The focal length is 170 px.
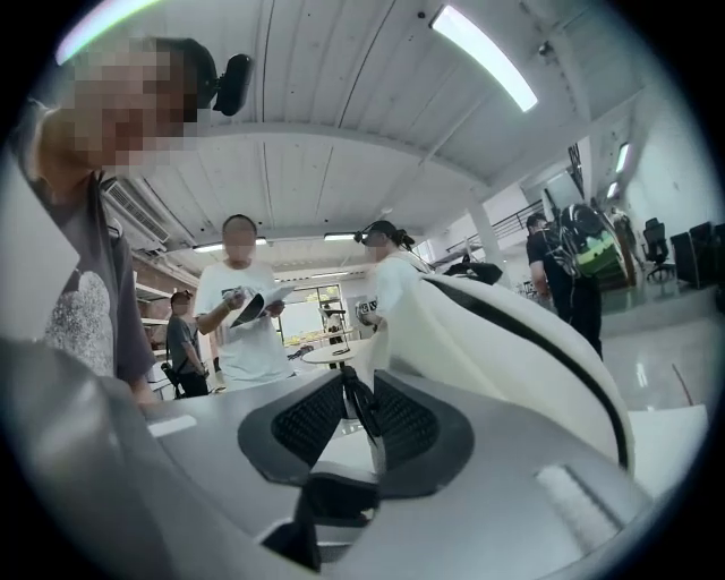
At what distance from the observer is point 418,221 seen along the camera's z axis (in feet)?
11.14

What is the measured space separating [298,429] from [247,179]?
7.884 feet

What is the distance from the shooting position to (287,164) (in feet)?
5.21

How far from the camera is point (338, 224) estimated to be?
10.129 ft

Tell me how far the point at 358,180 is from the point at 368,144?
685mm

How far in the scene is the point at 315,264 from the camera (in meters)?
4.31

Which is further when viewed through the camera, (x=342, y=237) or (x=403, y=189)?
(x=342, y=237)

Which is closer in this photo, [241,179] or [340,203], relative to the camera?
[241,179]

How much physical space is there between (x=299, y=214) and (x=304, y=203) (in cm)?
28.4

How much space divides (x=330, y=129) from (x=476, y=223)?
9.028 ft

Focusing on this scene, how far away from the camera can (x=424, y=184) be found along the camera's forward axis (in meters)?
2.26

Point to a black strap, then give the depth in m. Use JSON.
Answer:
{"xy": [365, 408], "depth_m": 0.093}

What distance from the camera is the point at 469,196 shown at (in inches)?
102.17

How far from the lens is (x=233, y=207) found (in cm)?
193.7

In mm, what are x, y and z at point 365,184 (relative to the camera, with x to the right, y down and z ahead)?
(65, -1422, 2161)

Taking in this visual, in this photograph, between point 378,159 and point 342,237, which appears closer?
point 378,159

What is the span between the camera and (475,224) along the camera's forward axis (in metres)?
2.63

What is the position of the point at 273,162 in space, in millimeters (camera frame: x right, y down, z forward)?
(-954, -1355, 1502)
